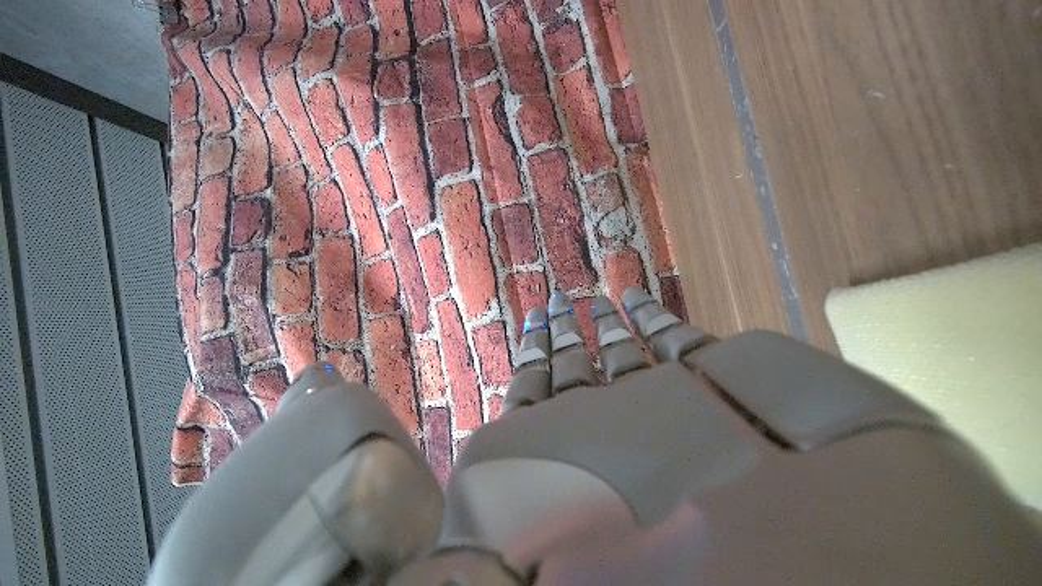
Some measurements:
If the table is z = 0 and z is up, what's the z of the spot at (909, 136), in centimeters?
0.0
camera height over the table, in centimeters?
14.0
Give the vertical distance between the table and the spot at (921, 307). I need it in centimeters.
1.8
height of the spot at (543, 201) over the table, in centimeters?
16.3
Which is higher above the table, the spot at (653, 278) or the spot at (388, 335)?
spot at (388, 335)
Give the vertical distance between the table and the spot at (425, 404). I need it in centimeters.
41.7
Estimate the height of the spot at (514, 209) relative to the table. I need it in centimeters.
20.5
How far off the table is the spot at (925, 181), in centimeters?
0.0
